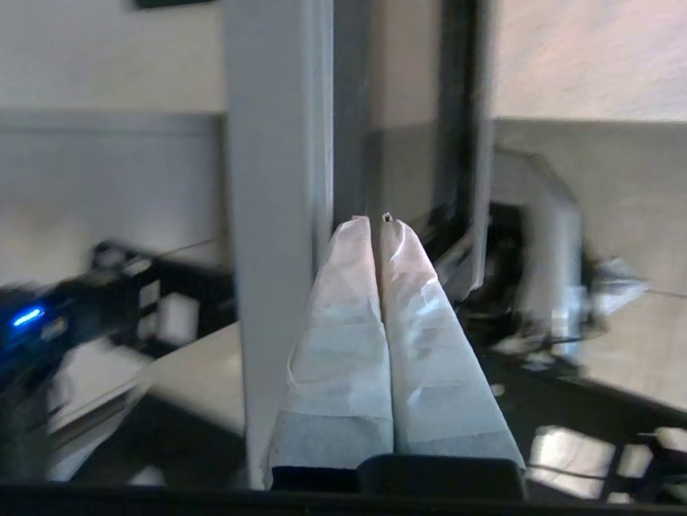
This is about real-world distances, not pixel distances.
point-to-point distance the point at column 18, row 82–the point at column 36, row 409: 39.4 cm
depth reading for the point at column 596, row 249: 100.7 cm
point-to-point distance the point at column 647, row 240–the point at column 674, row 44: 78.4 cm
